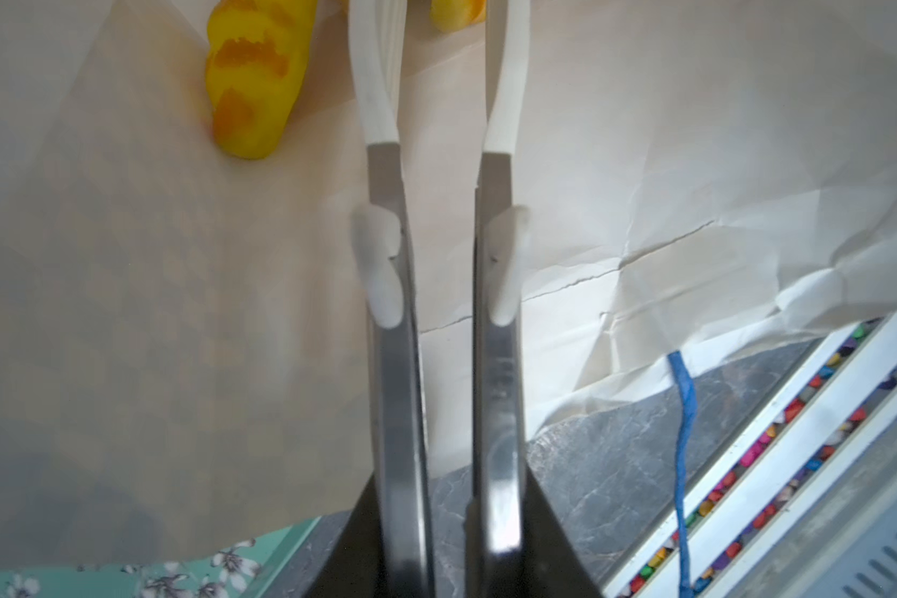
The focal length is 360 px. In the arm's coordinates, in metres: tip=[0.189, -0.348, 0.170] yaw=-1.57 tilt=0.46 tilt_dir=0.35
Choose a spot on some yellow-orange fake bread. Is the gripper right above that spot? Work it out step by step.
Yellow-orange fake bread: at (264, 15)
Spot straight below the gripper: (440, 481)
Error right in the picture: about -0.115 m
Error up in the picture: about 0.180 m
Picture right, in the arm's axes = (cos(yaw), sin(yaw)) = (cos(-1.57), sin(-1.57)) = (0.001, -1.000)
Picture up, in the arm's axes = (-sin(yaw), cos(yaw)) = (1.000, 0.001)
Move = error right * picture right + error up * picture up = -0.115 * (0.001, -1.000) + 0.180 * (1.000, 0.001) = (0.180, 0.115) m
Goal = tip + move = (0.189, -0.348) + (0.180, 0.115) = (0.369, -0.233) m
Length of the move = sqrt(0.180^2 + 0.115^2) = 0.214 m
Lined up (within 0.02 m)? 0.214 >= 0.02, so no
